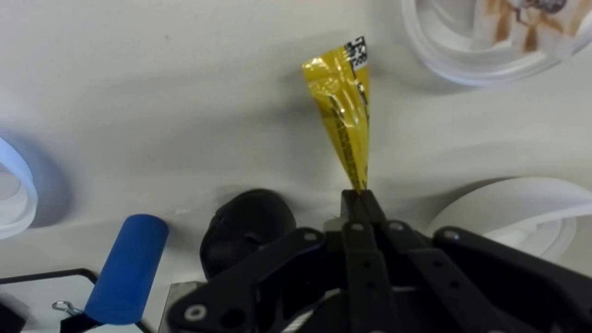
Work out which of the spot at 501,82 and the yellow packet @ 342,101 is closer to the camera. yellow packet @ 342,101
